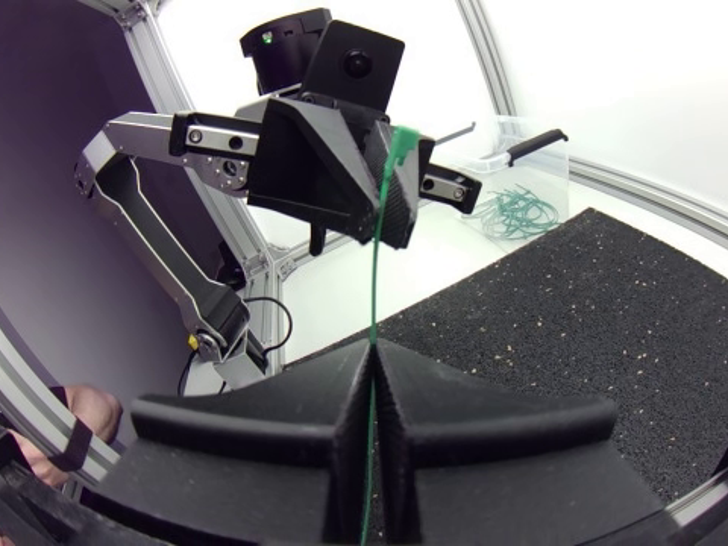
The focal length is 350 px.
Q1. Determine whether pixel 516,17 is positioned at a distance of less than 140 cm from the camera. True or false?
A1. true

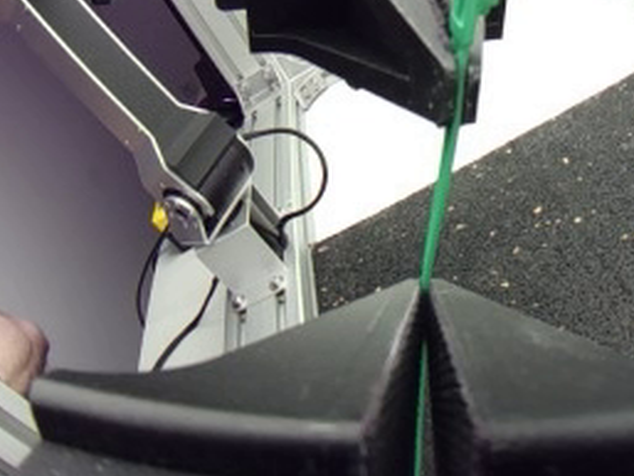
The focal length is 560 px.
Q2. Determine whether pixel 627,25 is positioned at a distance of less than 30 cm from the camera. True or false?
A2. false

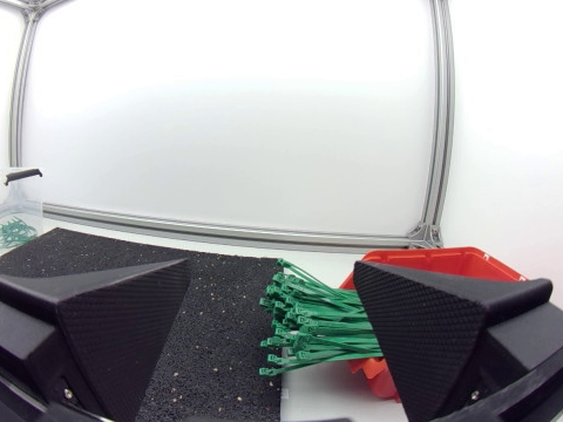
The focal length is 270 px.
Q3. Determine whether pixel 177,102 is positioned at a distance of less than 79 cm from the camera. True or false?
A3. true

